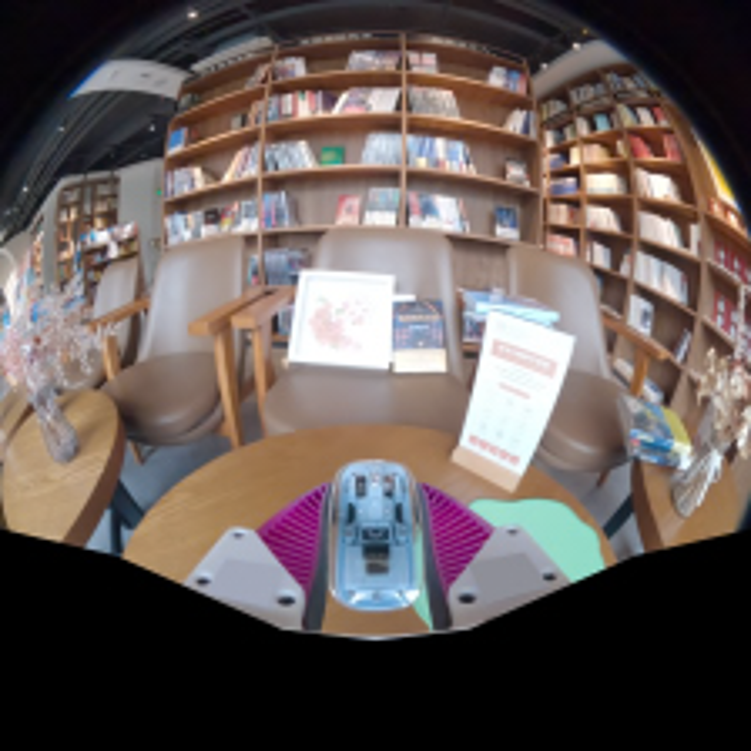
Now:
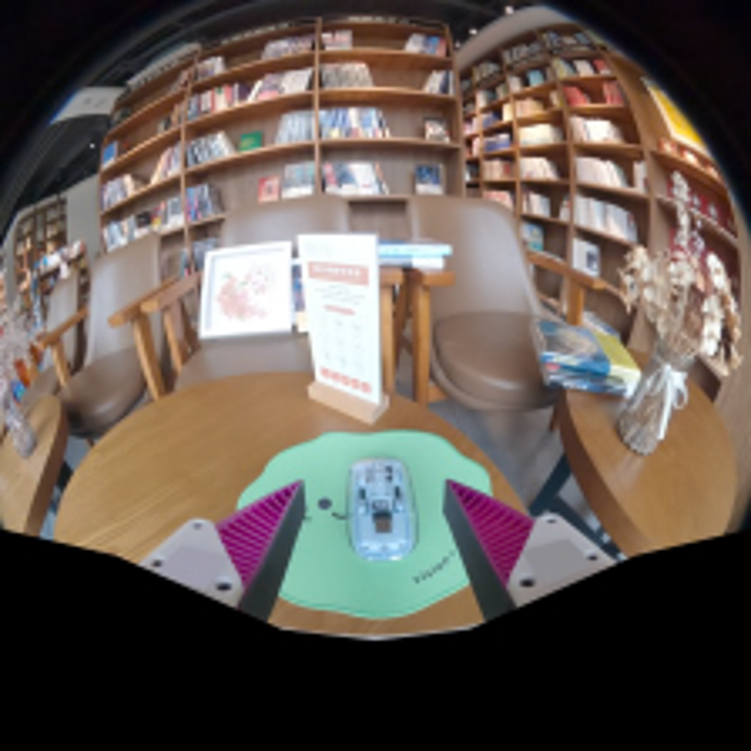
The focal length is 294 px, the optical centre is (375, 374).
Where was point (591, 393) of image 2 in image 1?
[657, 465]
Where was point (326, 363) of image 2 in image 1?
[479, 432]
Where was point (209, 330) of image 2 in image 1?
[298, 354]
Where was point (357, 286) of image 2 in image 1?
[541, 376]
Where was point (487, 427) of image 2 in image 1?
hidden
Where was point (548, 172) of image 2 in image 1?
[611, 223]
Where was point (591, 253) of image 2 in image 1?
[646, 310]
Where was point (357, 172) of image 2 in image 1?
[441, 206]
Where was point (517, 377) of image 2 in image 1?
[598, 443]
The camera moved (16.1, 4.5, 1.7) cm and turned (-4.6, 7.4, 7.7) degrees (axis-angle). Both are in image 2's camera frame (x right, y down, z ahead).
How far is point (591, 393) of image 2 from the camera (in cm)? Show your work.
Match in image 1: (657, 465)
Lens distortion: too large to triangulate
Estimated depth ≈ 39.4 cm
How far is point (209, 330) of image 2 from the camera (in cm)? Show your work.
Match in image 1: (298, 354)
Lens distortion: too large to triangulate
Estimated depth ≈ 77.3 cm
